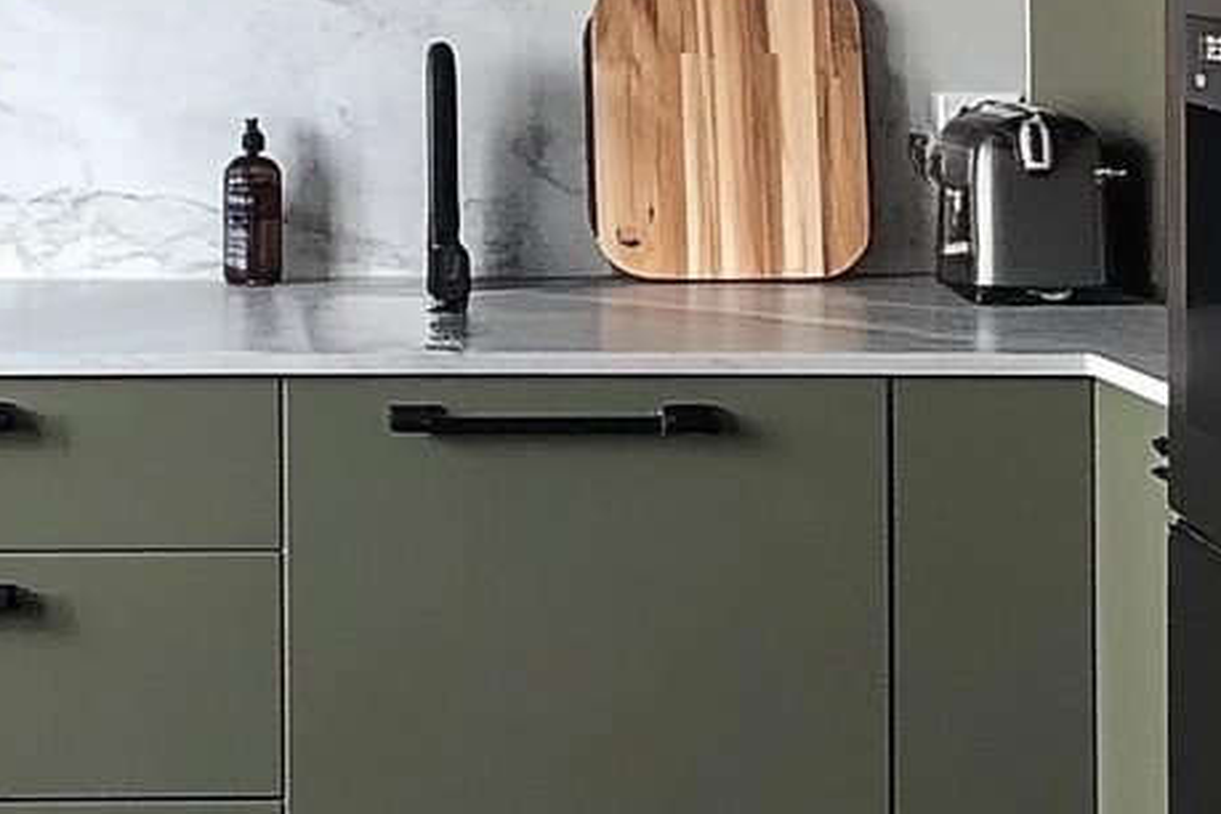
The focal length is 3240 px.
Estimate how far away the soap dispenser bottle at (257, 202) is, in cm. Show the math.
Endpoints: (252, 118), (252, 284)
Physical size ≈ 19.8 cm
Size in pixels = 284 - 118 = 166 px
Distance = focal length × physical size / size in pixels = 3240 × 19.8 / 166 = 386.5 cm
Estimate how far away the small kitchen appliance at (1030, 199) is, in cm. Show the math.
Endpoints: (921, 175), (1124, 175)
Physical size ≈ 22.8 cm
Size in pixels = 1124 - 921 = 203 px
Distance = focal length × physical size / size in pixels = 3240 × 22.8 / 203 = 363.9 cm
